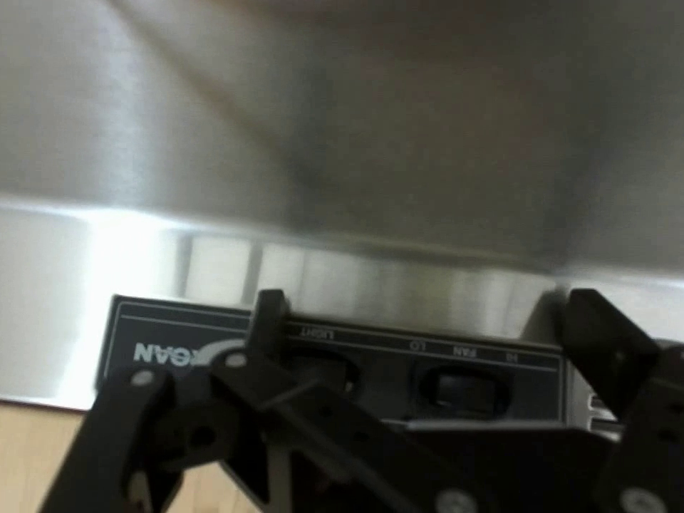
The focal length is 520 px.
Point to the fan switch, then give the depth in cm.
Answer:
(465,392), 15.6 cm

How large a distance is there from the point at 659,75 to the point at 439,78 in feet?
0.13

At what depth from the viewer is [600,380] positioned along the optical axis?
0.465 ft

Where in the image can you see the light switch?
(330,372)

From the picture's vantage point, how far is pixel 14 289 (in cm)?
16.6

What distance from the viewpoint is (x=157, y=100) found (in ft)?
0.41

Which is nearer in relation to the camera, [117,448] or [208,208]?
[117,448]

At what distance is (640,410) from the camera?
93 mm

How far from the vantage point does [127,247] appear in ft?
0.55

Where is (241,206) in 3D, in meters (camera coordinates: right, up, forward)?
(-0.031, 0.015, 0.161)

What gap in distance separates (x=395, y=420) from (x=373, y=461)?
83mm

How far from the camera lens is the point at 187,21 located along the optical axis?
10.2 cm

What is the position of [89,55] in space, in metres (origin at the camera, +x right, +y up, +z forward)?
(-0.055, 0.044, 0.113)

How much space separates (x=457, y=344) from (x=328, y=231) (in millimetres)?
54

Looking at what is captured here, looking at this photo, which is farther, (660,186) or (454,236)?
(454,236)

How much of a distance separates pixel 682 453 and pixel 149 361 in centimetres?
13.8

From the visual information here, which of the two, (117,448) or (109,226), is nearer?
(117,448)

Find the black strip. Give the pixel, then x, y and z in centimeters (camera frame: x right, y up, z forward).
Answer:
[394,381], at (1.6, -3.9, 16.1)

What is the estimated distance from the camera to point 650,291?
0.546 feet

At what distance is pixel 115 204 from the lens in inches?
6.57
